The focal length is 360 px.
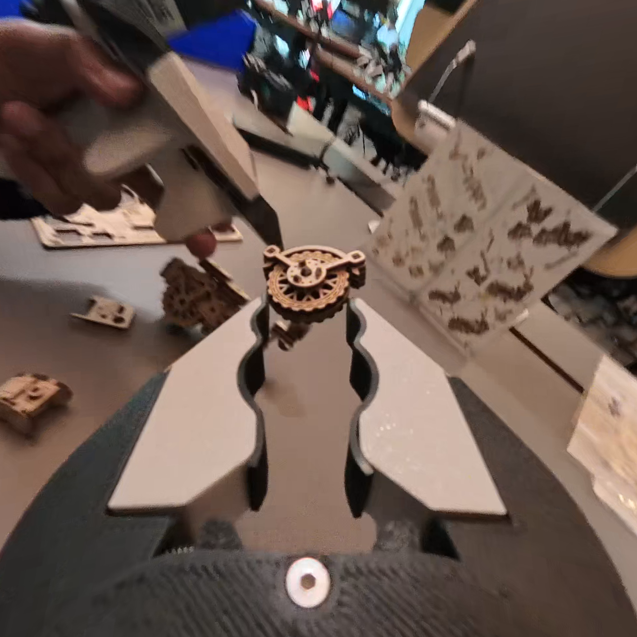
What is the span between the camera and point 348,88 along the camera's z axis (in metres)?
2.13

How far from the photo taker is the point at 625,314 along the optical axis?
3318 millimetres

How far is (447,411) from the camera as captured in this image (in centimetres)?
8.2

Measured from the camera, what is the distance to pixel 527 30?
1.264 feet

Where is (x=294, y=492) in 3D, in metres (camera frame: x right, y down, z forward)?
(-0.014, 0.098, 0.200)

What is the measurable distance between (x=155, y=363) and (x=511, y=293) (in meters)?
0.32

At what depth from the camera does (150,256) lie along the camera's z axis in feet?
0.96

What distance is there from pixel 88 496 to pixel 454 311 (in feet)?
1.23

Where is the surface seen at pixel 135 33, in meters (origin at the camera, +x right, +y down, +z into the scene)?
(-0.073, -0.113, 0.148)

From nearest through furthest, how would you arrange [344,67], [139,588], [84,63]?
[139,588] → [84,63] → [344,67]

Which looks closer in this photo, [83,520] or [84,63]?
[83,520]

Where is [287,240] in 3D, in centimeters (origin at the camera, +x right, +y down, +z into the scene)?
(-3.5, -8.4, 40.2)

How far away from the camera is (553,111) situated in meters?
0.36

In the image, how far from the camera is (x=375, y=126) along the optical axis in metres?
2.12

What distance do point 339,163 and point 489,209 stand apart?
38.9 cm

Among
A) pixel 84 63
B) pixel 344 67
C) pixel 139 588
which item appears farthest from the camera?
pixel 344 67

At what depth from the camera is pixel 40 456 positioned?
0.531 ft

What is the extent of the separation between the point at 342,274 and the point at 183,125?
8.8 centimetres

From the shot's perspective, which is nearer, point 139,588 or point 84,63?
point 139,588

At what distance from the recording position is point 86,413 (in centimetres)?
18.4

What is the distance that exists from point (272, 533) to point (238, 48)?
3.284 feet

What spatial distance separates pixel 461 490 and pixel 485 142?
379mm
